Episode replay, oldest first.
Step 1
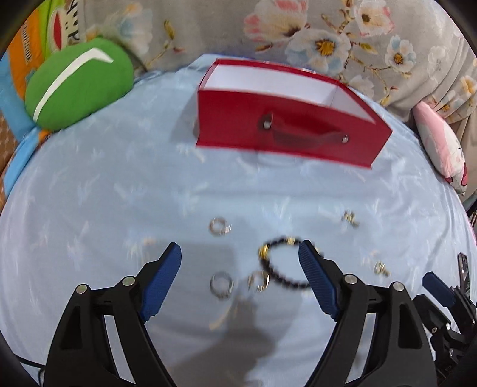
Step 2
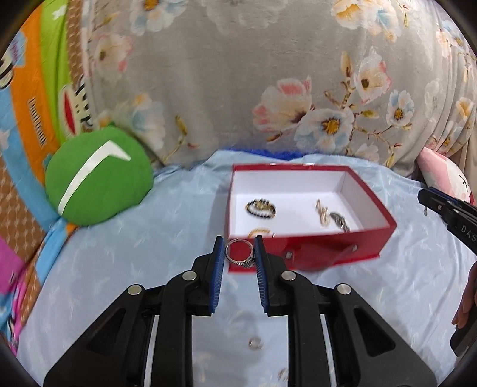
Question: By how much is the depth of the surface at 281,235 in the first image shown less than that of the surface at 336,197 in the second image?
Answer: 28.8 centimetres

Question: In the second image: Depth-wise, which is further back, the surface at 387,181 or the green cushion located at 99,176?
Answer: The surface at 387,181

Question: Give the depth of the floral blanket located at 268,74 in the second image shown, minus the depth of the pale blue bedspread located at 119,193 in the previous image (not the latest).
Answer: 21.3 centimetres

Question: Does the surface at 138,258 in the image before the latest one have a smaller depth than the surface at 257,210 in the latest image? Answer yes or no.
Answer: Yes

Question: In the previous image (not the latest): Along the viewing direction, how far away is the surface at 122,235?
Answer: 16.4 centimetres

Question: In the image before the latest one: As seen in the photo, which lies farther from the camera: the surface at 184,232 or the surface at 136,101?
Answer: The surface at 136,101

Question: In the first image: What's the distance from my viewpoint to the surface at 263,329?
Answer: 12.5 centimetres

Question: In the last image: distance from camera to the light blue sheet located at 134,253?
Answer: 32.6 centimetres

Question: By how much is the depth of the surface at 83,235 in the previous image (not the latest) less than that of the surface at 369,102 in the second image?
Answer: 28.1 centimetres

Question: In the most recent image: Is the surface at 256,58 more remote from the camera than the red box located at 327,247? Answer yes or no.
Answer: Yes

